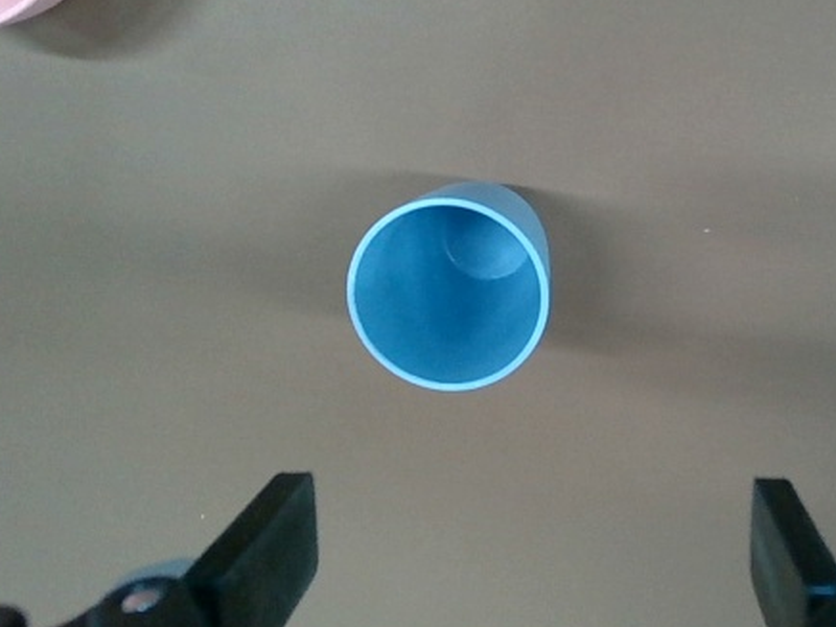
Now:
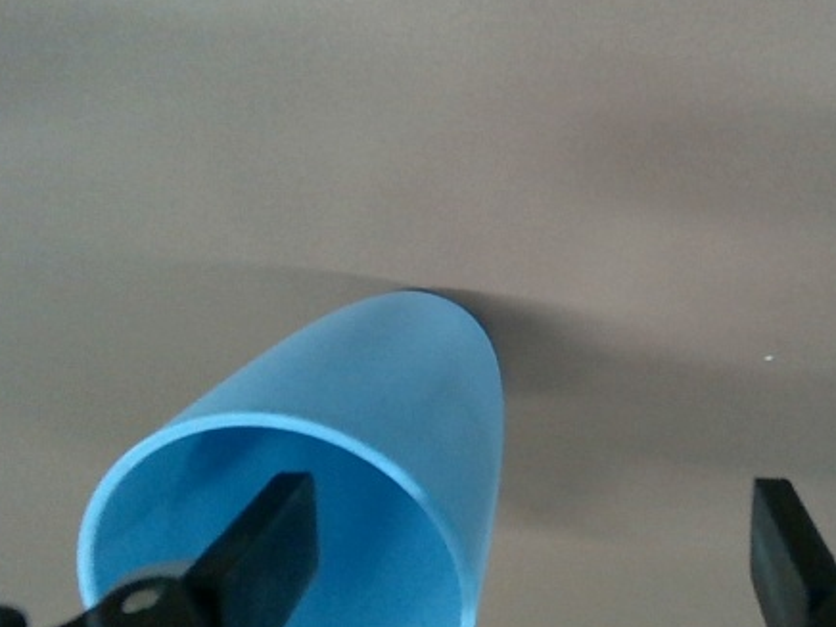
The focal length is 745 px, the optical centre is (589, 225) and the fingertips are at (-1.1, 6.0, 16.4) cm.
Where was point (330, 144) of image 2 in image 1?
[436, 91]
